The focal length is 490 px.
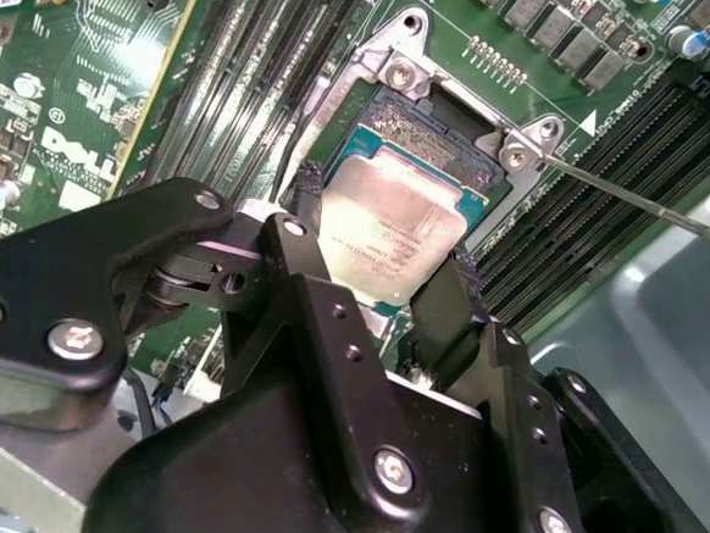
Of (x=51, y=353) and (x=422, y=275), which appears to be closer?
(x=51, y=353)

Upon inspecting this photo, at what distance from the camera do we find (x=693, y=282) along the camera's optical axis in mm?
166

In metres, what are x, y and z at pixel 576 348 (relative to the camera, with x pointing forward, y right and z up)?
(0.192, 0.087, -0.032)

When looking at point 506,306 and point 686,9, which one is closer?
point 686,9

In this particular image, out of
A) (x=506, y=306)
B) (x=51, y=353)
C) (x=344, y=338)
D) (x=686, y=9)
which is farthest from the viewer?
(x=506, y=306)

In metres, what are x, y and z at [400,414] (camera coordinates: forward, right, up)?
(0.072, 0.007, -0.022)

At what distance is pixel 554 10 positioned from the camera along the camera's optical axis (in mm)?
134

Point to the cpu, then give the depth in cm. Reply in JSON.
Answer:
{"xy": [401, 217], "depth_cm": 14.1}

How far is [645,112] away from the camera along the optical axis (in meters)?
0.152

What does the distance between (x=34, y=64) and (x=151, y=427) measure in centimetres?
14.3

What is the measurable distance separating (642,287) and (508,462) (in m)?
0.136

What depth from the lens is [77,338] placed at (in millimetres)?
60

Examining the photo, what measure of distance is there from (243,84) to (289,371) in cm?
10.6

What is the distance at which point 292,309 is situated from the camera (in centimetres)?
8.6

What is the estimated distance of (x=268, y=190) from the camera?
0.171 meters

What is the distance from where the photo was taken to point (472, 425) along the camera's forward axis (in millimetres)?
90

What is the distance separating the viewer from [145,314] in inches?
3.78
